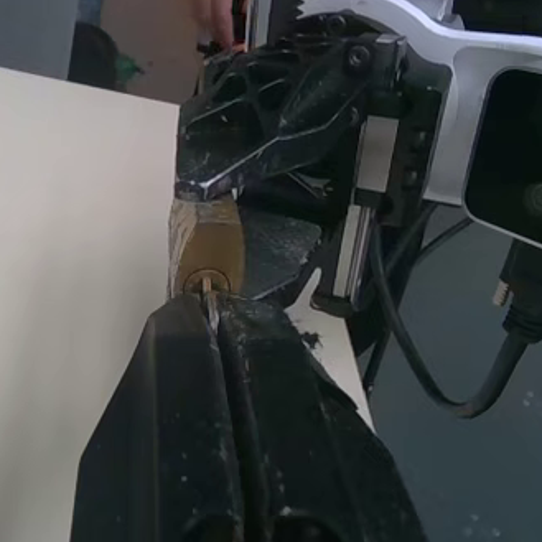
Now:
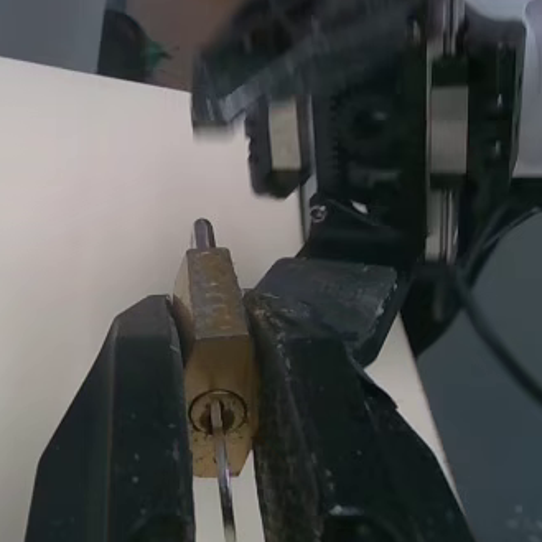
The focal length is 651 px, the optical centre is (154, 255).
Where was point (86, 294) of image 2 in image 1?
[37, 289]
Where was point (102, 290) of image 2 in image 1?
[54, 286]
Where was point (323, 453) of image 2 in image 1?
on the gripper
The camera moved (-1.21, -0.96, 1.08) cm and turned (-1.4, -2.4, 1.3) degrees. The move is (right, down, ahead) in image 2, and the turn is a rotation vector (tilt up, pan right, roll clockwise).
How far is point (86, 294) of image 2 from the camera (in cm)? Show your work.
Same point in image 1: (37, 289)
Lens distortion: small
Without the rotation = (37, 289) rotated by (1.4, 2.4, -1.3) degrees = (66, 275)
Shift in x = 66 - 86 = -20 px
Pixels from centre = 66 - 154 = -88 px
Depth = (focal length * move right - pixels from centre * move ahead) / shift = (651 * (-1.21) - (-88) * 1.08) / (-20) = (-787.71 - (-95.04)) / (-20) = -692.67 / (-20) = 34.6 cm
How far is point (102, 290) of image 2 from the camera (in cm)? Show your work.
Same point in image 1: (54, 286)
Lens distortion: small
Without the rotation = (54, 286) rotated by (1.4, 2.4, -1.3) degrees = (82, 272)
Shift in x = 82 - 102 = -20 px
Pixels from centre = 82 - 154 = -72 px
Depth = (focal length * move right - pixels from centre * move ahead) / shift = (651 * (-1.21) - (-72) * 1.08) / (-20) = (-787.71 - (-77.76)) / (-20) = -709.95 / (-20) = 35.5 cm
